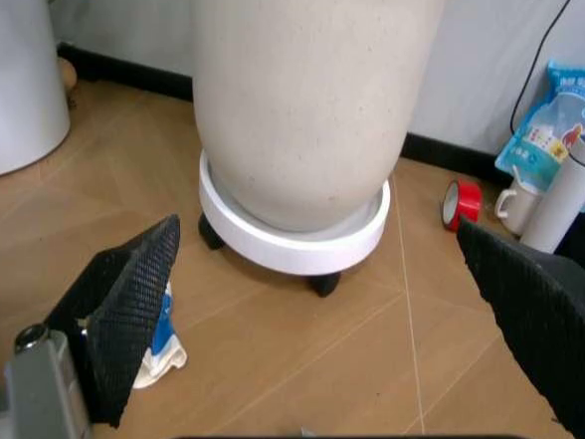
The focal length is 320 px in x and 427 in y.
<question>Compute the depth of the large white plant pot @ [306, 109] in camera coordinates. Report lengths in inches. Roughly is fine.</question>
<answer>17 in.</answer>
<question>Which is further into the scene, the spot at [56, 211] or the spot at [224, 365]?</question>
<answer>The spot at [56, 211].</answer>
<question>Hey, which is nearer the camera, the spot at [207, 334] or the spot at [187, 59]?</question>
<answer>The spot at [207, 334].</answer>
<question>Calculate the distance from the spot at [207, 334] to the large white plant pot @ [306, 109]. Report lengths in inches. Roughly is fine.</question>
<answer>13 in.</answer>
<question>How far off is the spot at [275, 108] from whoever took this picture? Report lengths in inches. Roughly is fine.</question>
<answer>17 in.</answer>
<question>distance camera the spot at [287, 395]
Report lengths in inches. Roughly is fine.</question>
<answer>19 in.</answer>
